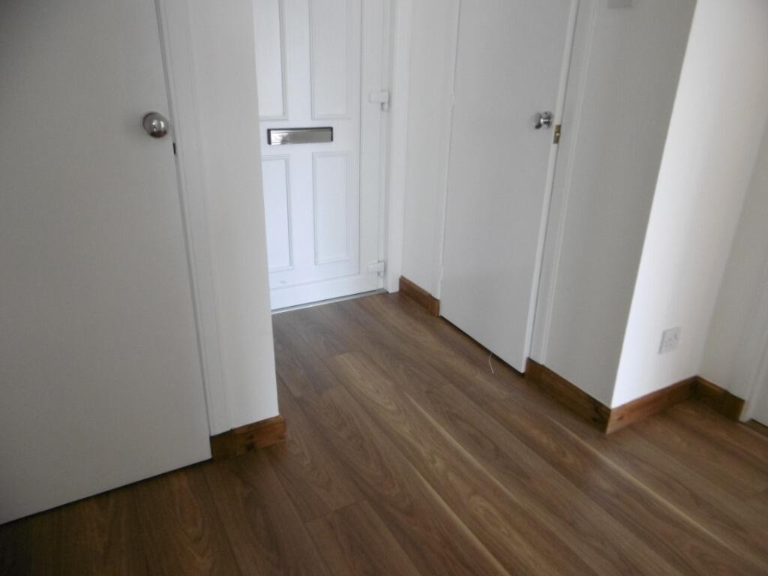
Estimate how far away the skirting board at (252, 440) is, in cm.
169.5
